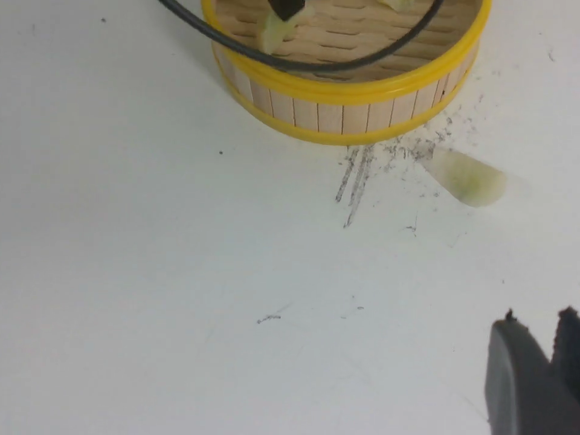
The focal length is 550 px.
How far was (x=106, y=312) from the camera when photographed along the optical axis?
0.395m

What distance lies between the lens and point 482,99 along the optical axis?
1.456 ft

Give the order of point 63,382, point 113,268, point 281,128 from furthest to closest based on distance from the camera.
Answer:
point 281,128 > point 113,268 > point 63,382

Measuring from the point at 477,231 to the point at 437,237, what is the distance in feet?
0.097

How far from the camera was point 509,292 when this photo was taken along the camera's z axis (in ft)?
1.227

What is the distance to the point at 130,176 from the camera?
1.444 ft

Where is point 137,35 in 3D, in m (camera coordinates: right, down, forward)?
(-0.135, -0.162, 0.503)

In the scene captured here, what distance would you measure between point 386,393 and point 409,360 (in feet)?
0.085

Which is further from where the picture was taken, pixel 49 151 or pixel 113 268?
pixel 49 151

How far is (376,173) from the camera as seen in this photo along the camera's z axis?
1.387 ft

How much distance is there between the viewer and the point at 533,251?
1.263 feet

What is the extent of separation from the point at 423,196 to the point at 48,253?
0.283 metres

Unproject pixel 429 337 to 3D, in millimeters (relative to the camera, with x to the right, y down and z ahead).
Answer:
(94, 82, 366)

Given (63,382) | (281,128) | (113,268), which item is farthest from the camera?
(281,128)

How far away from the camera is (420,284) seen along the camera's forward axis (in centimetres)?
38.2

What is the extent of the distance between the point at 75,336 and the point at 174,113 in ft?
0.626

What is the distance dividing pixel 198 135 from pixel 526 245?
26.7 centimetres

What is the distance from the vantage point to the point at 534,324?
1.192 feet

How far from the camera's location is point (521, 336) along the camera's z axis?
0.322 ft

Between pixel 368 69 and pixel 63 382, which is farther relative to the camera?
pixel 368 69

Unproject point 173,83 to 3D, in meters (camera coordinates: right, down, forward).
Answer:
(-0.098, -0.114, 0.476)

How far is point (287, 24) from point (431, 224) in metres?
0.199

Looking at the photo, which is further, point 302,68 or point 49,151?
point 49,151
